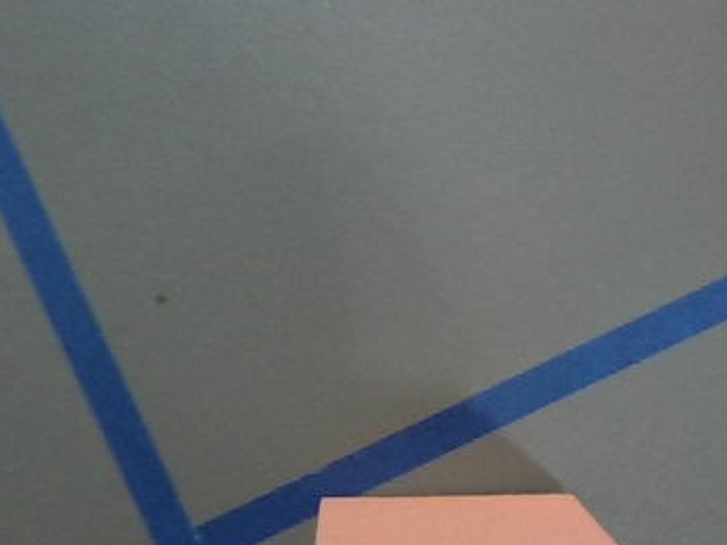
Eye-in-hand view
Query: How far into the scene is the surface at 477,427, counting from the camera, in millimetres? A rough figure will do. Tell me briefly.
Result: Approximately 237 mm.
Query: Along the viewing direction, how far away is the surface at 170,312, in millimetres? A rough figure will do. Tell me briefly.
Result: Around 232 mm.
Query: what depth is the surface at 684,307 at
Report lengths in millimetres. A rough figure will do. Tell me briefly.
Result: Estimated at 240 mm.
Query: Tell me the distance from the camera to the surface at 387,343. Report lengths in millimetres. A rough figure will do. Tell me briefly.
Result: About 235 mm.
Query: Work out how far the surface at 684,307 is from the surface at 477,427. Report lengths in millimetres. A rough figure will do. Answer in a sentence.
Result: I'd say 59 mm.
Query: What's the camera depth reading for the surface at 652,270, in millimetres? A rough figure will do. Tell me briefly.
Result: 239 mm, roughly.
